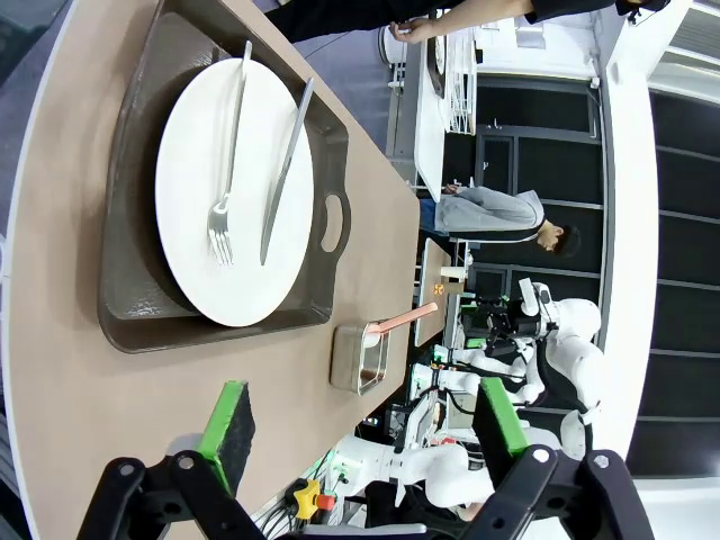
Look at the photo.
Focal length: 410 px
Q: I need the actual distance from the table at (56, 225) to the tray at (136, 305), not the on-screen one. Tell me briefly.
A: Around 9.3 centimetres, point to point.
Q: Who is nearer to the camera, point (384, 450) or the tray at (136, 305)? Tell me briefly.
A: The tray at (136, 305), it seems.
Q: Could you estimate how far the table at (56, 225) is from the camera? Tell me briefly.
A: That's 20.9 centimetres.
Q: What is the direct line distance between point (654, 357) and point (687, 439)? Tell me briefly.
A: Roughly 112.8 centimetres.
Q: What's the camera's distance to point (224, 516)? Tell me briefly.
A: Close to 8.1 centimetres.
